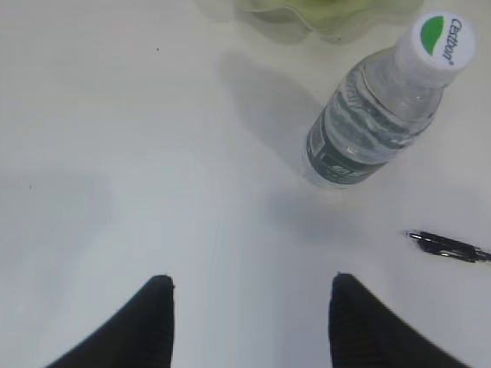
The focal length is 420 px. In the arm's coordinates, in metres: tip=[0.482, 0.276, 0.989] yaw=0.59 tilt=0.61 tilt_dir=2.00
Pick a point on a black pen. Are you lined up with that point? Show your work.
Black pen: at (432, 244)
Where the gripper would land, going straight down: (216, 298)
Error right in the image: about 0.174 m
Error up in the image: about 0.046 m
Image right, in the arm's axes = (cos(yaw), sin(yaw)) = (cos(0.59), sin(0.59)) = (0.831, 0.556)
Image up, in the arm's axes = (-sin(yaw), cos(yaw)) = (-0.556, 0.831)
Move = error right * image right + error up * image up = 0.174 * (0.831, 0.556) + 0.046 * (-0.556, 0.831) = (0.119, 0.135) m
Target = tip + move = (0.482, 0.276) + (0.119, 0.135) = (0.601, 0.411) m
Distance to move = sqrt(0.119^2 + 0.135^2) = 0.180 m
Lined up (within 0.02 m)? 0.180 >= 0.02, so no
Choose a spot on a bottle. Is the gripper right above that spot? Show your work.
Bottle: at (385, 103)
Where the gripper would land, going straight down: (216, 298)
Error right in the image: about 0.081 m
Error up in the image: about 0.105 m
Image right, in the arm's axes = (cos(yaw), sin(yaw)) = (cos(0.59), sin(0.59)) = (0.831, 0.556)
Image up, in the arm's axes = (-sin(yaw), cos(yaw)) = (-0.556, 0.831)
Move = error right * image right + error up * image up = 0.081 * (0.831, 0.556) + 0.105 * (-0.556, 0.831) = (0.009, 0.132) m
Target = tip + move = (0.482, 0.276) + (0.009, 0.132) = (0.491, 0.408) m
Distance to move = sqrt(0.009^2 + 0.132^2) = 0.132 m
Lined up (within 0.02 m)? 0.132 >= 0.02, so no
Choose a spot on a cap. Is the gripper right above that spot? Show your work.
Cap: at (435, 49)
Where the gripper would land, going straight down: (216, 298)
Error right in the image: about 0.085 m
Error up in the image: about 0.111 m
Image right, in the arm's axes = (cos(yaw), sin(yaw)) = (cos(0.59), sin(0.59)) = (0.831, 0.556)
Image up, in the arm's axes = (-sin(yaw), cos(yaw)) = (-0.556, 0.831)
Move = error right * image right + error up * image up = 0.085 * (0.831, 0.556) + 0.111 * (-0.556, 0.831) = (0.009, 0.140) m
Target = tip + move = (0.482, 0.276) + (0.009, 0.140) = (0.491, 0.416) m
Distance to move = sqrt(0.009^2 + 0.140^2) = 0.140 m
Lined up (within 0.02 m)? 0.140 >= 0.02, so no
